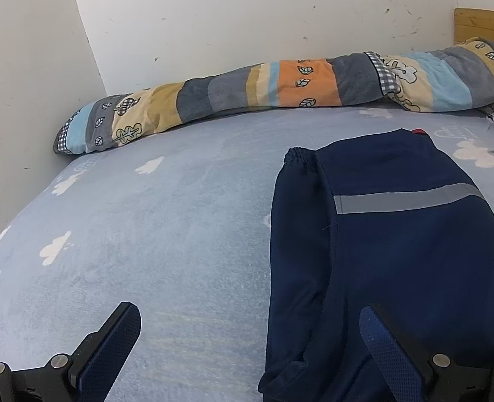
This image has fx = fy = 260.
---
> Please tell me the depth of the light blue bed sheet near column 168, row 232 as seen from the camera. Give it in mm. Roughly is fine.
359
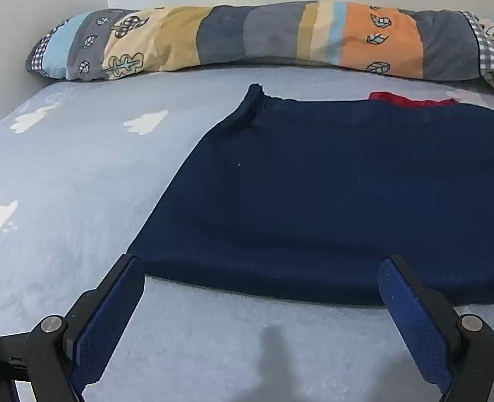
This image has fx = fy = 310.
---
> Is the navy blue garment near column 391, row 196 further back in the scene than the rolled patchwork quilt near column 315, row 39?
No.
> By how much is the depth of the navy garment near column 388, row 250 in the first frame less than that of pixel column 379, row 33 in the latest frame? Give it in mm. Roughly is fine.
299
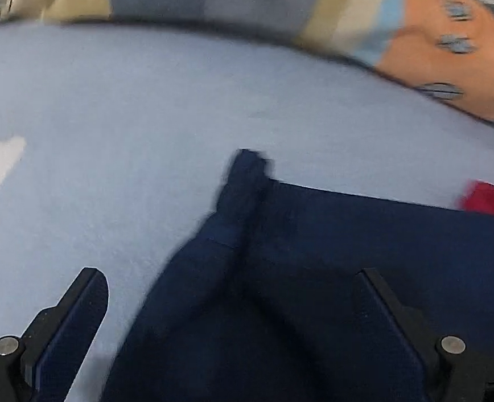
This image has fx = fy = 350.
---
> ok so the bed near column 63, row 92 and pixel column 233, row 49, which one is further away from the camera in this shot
pixel column 233, row 49
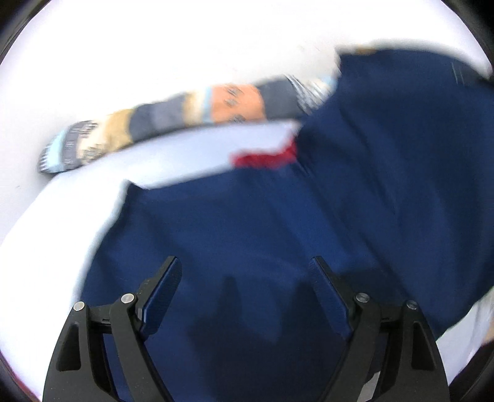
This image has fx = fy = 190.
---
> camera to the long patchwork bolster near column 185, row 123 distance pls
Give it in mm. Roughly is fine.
556
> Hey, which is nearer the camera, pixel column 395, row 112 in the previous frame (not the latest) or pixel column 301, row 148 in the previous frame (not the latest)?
pixel column 301, row 148 in the previous frame (not the latest)
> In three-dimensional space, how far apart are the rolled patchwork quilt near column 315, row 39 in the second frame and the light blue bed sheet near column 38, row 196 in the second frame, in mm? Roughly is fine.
556
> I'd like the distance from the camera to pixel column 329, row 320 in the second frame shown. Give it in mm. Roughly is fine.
197
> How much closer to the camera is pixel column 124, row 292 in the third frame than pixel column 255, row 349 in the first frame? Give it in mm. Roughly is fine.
29
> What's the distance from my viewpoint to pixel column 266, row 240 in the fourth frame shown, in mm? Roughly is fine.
187
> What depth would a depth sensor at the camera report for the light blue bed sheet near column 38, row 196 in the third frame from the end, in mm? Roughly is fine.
361
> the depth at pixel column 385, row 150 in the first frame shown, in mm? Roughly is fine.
299
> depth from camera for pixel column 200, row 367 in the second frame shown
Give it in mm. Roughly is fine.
188
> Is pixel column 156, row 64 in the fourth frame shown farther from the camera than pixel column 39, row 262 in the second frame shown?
Yes.
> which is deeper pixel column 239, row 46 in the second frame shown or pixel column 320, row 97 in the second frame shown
pixel column 239, row 46 in the second frame shown
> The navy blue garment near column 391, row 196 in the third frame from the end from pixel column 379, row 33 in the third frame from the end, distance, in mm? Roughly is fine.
415
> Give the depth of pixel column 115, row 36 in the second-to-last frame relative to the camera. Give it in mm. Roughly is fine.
330
